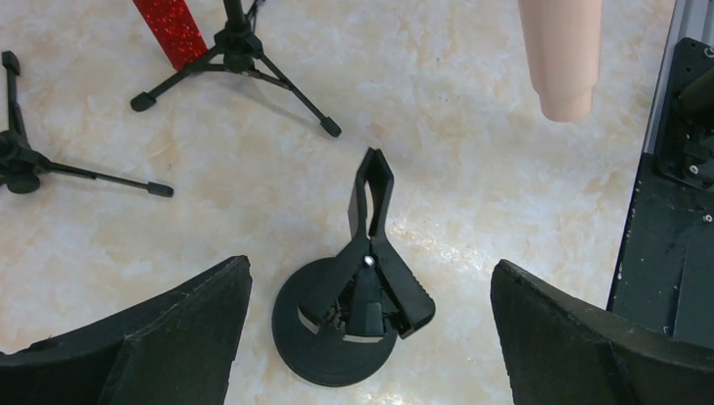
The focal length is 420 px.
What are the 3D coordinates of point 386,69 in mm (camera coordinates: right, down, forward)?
(32, -145, 464)

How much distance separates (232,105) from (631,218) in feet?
1.406

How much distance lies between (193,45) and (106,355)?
39.7cm

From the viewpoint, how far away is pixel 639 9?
535 mm

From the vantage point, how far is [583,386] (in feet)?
0.269

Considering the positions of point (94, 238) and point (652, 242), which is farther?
point (652, 242)

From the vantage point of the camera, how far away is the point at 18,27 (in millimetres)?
434

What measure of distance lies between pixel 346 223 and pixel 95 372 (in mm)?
336

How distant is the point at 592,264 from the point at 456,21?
309 mm

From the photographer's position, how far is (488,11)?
506 millimetres

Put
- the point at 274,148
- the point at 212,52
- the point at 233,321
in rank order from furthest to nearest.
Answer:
the point at 274,148
the point at 212,52
the point at 233,321

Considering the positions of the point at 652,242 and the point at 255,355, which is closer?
the point at 255,355

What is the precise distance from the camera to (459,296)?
391 millimetres

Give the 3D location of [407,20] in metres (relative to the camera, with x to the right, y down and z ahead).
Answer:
(0.058, -0.208, 0.489)

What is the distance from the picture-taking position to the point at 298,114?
0.435 meters

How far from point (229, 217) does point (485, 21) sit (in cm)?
36.9

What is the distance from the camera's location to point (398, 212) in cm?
41.1

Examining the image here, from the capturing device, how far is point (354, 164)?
0.423 metres

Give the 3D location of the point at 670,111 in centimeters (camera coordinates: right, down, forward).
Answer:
(35.7, -10.4, 47.3)

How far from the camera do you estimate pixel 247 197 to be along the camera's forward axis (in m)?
0.400

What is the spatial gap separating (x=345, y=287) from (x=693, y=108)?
1.612 feet

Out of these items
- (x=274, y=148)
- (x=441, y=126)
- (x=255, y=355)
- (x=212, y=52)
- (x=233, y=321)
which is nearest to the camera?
(x=233, y=321)

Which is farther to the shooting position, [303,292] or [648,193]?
[648,193]
